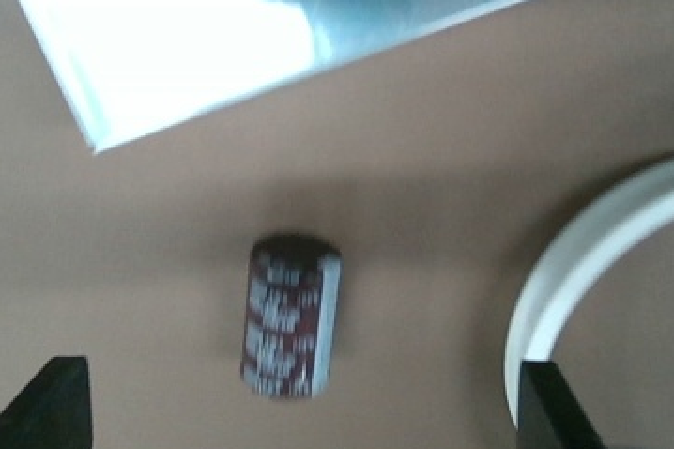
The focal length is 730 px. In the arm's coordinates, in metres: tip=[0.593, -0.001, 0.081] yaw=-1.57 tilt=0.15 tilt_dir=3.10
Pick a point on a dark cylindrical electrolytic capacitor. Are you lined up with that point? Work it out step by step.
Dark cylindrical electrolytic capacitor: at (295, 267)
Where the gripper would land: (317, 275)
Gap right in the picture ≈ -0.006 m
Gap up in the picture ≈ 0.003 m
Picture right, in the arm's axes = (cos(yaw), sin(yaw)) = (cos(-1.57), sin(-1.57)) = (0.001, -1.000)
Picture up, in the arm's axes = (-sin(yaw), cos(yaw)) = (1.000, 0.001)
Move = gap right · picture right + gap up · picture up = -0.006 · (0.001, -1.000) + 0.003 · (1.000, 0.001) = (0.003, 0.006) m
Goal = tip + move = (0.593, -0.001) + (0.003, 0.006) = (0.596, 0.005) m
Length of the move = √(0.003² + 0.006²) = 0.007 m
Lined up (within 0.02 m)? 0.007 < 0.02, so yes
